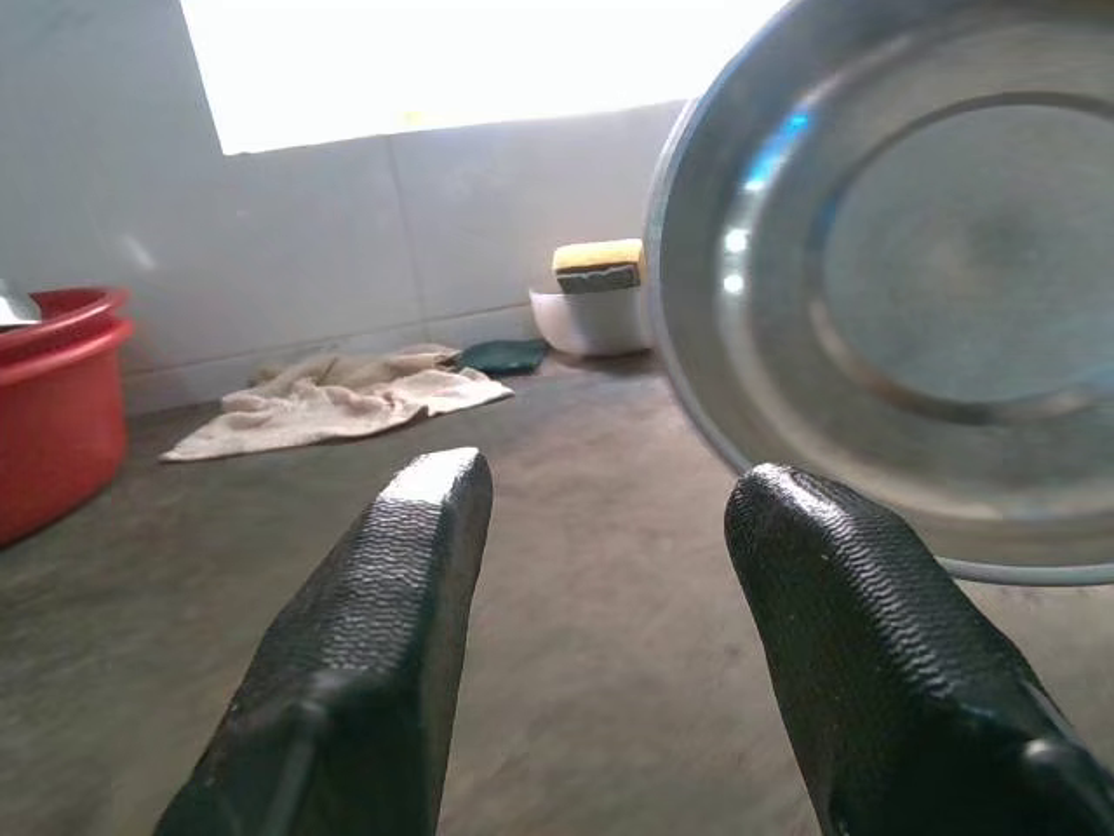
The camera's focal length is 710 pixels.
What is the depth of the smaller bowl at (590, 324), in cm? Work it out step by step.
True size ≈ 5.2 cm
Edges: (589, 294), (592, 356)
Apparent size = sqrt((592 - 589)^2 + (356 - 294)^2) = 62 px
Distance = focal length * true size / apparent size = 710 * 5.2 / 62 = 59.5 cm
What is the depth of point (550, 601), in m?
0.266
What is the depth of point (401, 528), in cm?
7.2
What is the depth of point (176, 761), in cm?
21.7
